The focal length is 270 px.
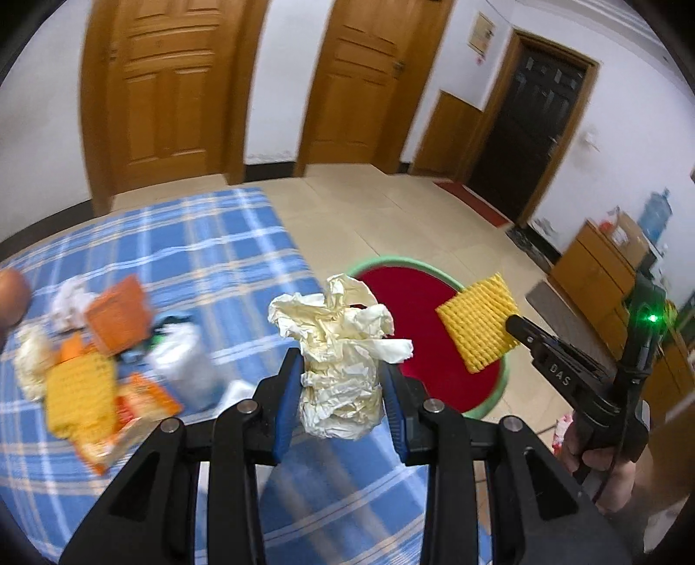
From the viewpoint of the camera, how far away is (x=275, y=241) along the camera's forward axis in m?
0.315

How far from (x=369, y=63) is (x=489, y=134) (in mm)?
1545

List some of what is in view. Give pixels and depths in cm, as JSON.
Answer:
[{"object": "basin", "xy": [495, 396], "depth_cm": 24.1}, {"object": "crumpled cream paper wad", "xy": [343, 348], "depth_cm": 10.4}, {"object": "orange packet", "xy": [117, 317], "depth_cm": 14.5}, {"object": "blue plaid tablecloth", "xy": [196, 244], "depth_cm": 28.4}]

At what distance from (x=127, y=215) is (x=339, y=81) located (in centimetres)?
182.5

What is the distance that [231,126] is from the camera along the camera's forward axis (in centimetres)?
124.7

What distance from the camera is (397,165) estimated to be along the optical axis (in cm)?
212.2

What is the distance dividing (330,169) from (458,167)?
5.040 ft

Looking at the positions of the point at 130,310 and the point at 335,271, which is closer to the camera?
the point at 130,310

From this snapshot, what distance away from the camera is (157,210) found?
0.310m

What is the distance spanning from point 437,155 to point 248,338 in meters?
2.647

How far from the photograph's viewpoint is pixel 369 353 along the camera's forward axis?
0.344ft

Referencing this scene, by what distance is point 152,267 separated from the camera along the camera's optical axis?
0.244 meters

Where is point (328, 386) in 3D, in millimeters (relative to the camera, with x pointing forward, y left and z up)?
(101, 6, -39)

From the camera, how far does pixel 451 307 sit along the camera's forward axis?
0.235 metres

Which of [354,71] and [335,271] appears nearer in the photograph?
[335,271]

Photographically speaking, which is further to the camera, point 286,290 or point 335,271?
point 335,271

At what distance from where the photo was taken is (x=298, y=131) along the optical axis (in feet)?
4.793

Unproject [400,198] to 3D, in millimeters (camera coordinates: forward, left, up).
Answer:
(1855, -409, 650)
